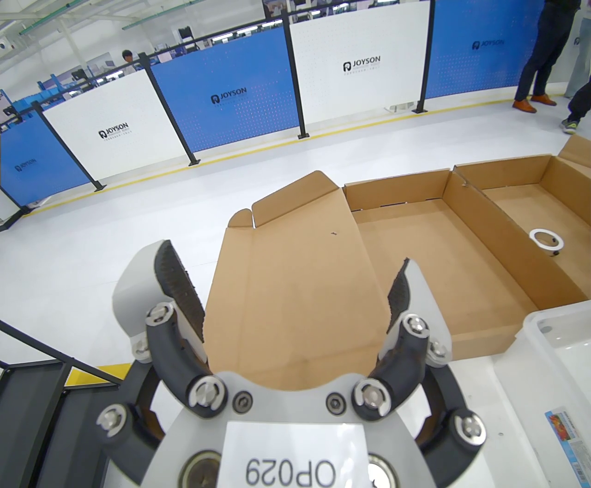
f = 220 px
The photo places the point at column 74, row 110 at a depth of 2.5 m.
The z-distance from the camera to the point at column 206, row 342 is 0.3 m.
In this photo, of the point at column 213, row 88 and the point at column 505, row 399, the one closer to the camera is the point at column 505, row 399.
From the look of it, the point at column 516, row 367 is 0.2 m from the camera.
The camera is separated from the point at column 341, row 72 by 2.4 m.
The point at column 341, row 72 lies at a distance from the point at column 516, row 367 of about 3.0 m.
